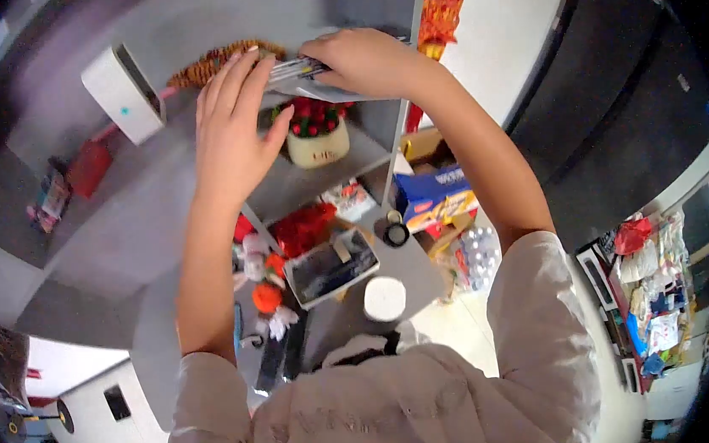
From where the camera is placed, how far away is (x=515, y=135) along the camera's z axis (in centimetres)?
148.9

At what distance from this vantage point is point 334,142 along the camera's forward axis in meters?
0.471

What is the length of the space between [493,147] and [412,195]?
59.1 centimetres

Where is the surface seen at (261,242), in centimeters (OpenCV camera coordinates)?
(-23.6, 5.4, 62.9)

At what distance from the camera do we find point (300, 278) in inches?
20.26

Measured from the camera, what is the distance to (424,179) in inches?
31.47

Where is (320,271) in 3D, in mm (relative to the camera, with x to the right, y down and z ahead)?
(-68, 102, 518)

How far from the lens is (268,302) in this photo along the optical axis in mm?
598

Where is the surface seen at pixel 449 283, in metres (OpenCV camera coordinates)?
(0.523, 0.338, 1.328)

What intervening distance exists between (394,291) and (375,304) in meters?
0.048

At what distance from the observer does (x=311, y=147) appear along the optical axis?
0.454 m

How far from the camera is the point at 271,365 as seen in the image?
1.790 ft

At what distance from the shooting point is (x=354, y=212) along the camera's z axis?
70.7cm

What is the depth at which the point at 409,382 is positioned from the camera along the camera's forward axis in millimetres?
219
